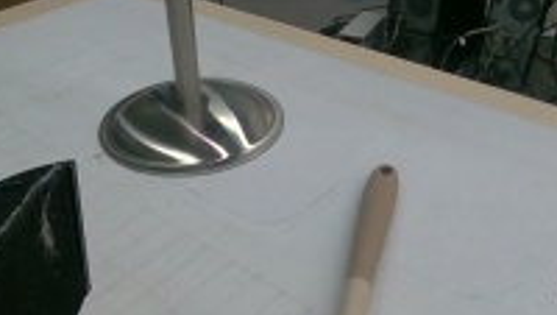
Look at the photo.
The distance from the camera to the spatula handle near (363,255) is 13.4 inches.
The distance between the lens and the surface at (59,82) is 21.9 inches.
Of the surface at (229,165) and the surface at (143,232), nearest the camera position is the surface at (143,232).
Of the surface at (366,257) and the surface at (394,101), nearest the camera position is the surface at (366,257).
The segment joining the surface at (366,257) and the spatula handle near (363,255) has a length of 0.1 inches.
